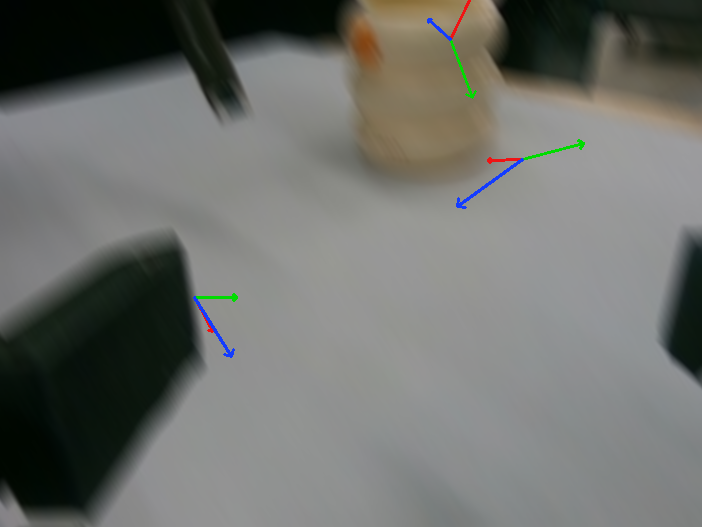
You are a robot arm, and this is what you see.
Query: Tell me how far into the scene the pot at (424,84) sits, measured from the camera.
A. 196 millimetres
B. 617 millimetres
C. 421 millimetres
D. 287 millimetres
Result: D. 287 millimetres
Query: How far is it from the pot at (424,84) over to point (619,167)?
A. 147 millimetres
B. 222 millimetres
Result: A. 147 millimetres
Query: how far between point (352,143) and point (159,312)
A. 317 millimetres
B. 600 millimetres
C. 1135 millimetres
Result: A. 317 millimetres
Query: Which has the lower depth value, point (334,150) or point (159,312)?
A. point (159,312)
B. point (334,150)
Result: A. point (159,312)
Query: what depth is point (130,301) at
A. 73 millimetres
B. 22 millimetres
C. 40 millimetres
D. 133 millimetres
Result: A. 73 millimetres
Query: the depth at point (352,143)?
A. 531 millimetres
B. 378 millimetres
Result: B. 378 millimetres
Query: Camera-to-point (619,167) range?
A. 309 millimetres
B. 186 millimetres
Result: A. 309 millimetres
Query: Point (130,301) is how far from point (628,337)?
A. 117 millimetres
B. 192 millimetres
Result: B. 192 millimetres
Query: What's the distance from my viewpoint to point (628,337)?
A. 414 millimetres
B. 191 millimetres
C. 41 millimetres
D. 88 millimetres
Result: B. 191 millimetres
